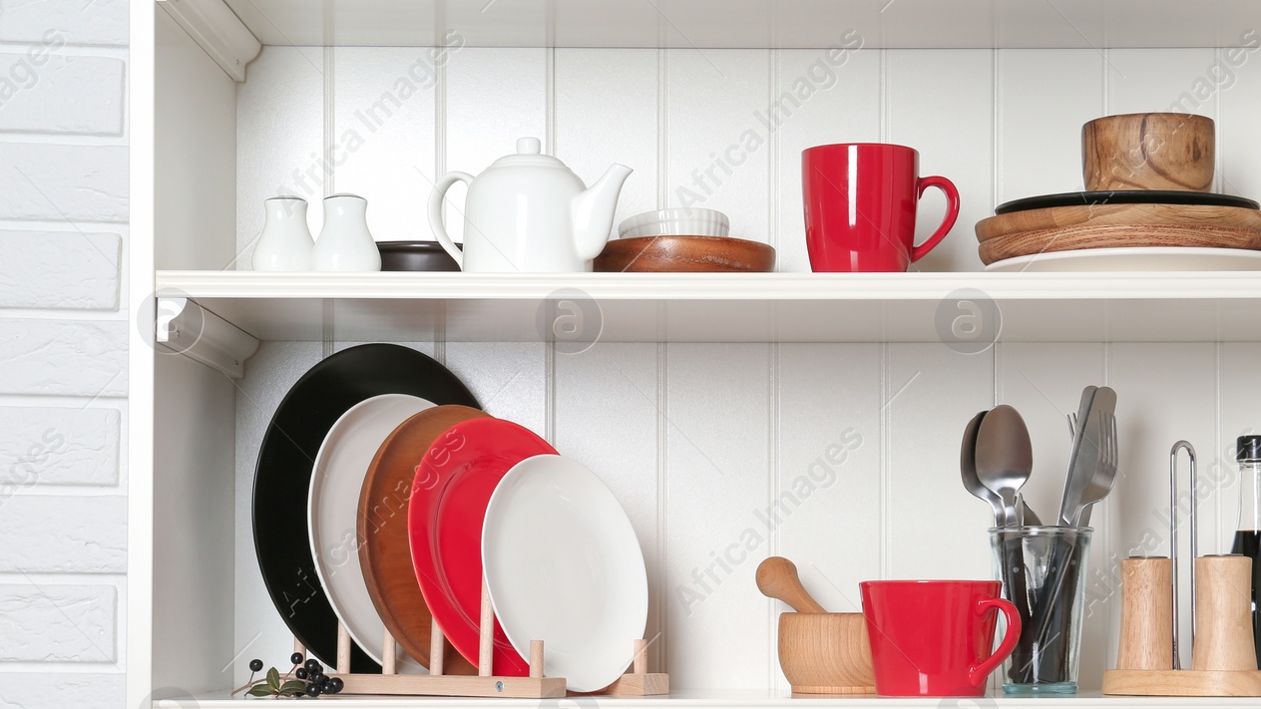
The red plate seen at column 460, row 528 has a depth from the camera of 6 ft.
